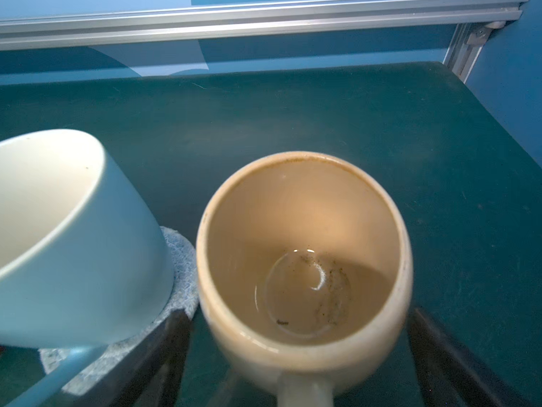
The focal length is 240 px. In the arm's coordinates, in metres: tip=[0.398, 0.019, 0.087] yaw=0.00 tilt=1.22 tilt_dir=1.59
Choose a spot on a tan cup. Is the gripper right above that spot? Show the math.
Tan cup: pixel (303, 322)
Spot straight below the gripper: (294, 360)
Error right in the picture ≈ 0.006 m
Error up in the picture ≈ 0.017 m
Picture right, in the arm's axes = (cos(yaw), sin(yaw)) = (cos(0.00), sin(0.00)) = (1.000, 0.000)
Picture up, in the arm's axes = (-sin(yaw), cos(yaw)) = (0.000, 1.000)
Move = error right × picture right + error up × picture up = 0.006 × (1.000, 0.000) + 0.017 × (0.000, 1.000) = (0.006, 0.017) m
New position = tip + move = (0.398, 0.019) + (0.006, 0.017) = (0.404, 0.036) m
Distance to move = √(0.006² + 0.017²) = 0.018 m
Lined up (within 0.02 m)? 0.018 < 0.02, so yes
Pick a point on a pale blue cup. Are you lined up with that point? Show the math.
Pale blue cup: pixel (60, 273)
Spot straight below the gripper: (294, 360)
Error right in the picture ≈ -0.088 m
Error up in the picture ≈ 0.012 m
Picture right, in the arm's axes = (cos(yaw), sin(yaw)) = (cos(0.00), sin(0.00)) = (1.000, 0.000)
Picture up, in the arm's axes = (-sin(yaw), cos(yaw)) = (0.000, 1.000)
Move = error right × picture right + error up × picture up = -0.088 × (1.000, 0.000) + 0.012 × (0.000, 1.000) = (-0.088, 0.012) m
New position = tip + move = (0.398, 0.019) + (-0.088, 0.012) = (0.310, 0.031) m
Distance to move = √((-0.088)² + 0.012²) = 0.089 m
Lined up (within 0.02 m)? 0.089 ≥ 0.02, so no
